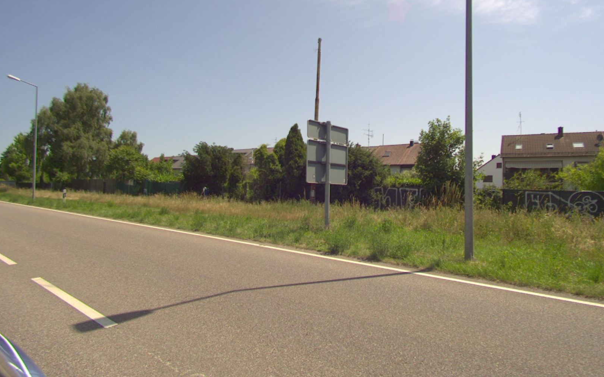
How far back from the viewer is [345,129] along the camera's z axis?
1183 cm

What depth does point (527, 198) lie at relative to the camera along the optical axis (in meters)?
18.6

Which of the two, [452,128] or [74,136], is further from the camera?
[74,136]

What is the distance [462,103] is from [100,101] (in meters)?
54.4

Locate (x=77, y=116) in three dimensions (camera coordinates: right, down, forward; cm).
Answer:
(-2995, -939, 5048)

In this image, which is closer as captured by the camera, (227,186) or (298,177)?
(298,177)

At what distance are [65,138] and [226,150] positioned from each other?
29757 mm

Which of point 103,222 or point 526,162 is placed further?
point 526,162

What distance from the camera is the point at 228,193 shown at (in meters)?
28.8

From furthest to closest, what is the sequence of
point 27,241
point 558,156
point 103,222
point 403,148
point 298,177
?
1. point 403,148
2. point 558,156
3. point 298,177
4. point 103,222
5. point 27,241

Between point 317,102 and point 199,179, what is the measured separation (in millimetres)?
13385

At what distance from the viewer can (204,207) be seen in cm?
1897

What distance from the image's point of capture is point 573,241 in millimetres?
8074

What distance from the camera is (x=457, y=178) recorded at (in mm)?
18829

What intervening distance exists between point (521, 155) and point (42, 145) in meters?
63.9

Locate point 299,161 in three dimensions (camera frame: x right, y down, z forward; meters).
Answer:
(-0.15, -1.70, 23.75)

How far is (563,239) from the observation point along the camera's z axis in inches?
336

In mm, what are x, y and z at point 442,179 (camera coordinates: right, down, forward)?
(7456, -450, 19524)

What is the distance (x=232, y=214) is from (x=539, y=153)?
4704 centimetres

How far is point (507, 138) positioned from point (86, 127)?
58764mm

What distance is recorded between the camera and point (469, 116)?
262 inches

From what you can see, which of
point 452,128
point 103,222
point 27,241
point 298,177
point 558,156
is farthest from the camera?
point 558,156

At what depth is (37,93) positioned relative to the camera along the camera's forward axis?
27.4 meters
